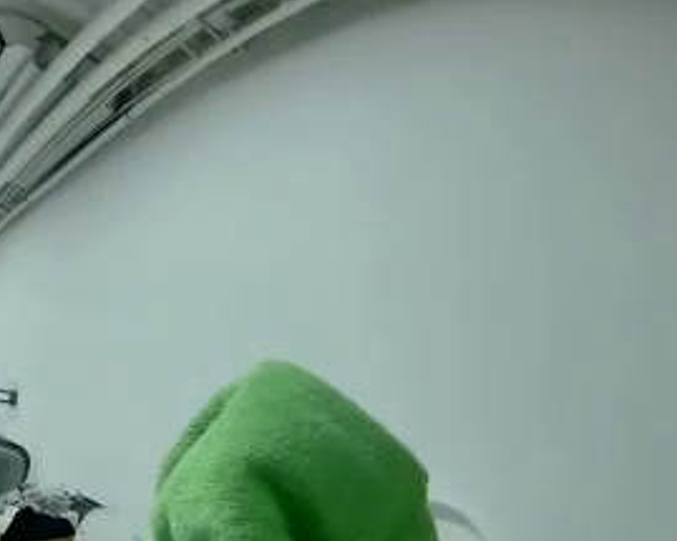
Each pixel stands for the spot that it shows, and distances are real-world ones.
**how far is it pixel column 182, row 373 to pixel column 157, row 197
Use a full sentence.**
Pixel column 157, row 197 lies at a distance from pixel column 182, row 373 of about 0.794 m.

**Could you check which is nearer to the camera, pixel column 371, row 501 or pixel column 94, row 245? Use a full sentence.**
Depth-wise, of pixel column 371, row 501 and pixel column 94, row 245, the nearer is pixel column 371, row 501.

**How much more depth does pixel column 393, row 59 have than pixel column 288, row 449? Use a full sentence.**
Pixel column 393, row 59 is farther from the camera than pixel column 288, row 449 by 1.096 m.

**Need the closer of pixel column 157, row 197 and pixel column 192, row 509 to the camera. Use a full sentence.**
Comparing pixel column 157, row 197 and pixel column 192, row 509, the smaller distance from the camera belongs to pixel column 192, row 509.

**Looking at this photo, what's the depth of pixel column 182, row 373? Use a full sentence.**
From the lens, pixel column 182, row 373 is about 1.103 m away.

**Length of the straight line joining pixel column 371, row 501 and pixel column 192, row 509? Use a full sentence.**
Measured point to point, pixel column 371, row 501 and pixel column 192, row 509 are 0.051 m apart.

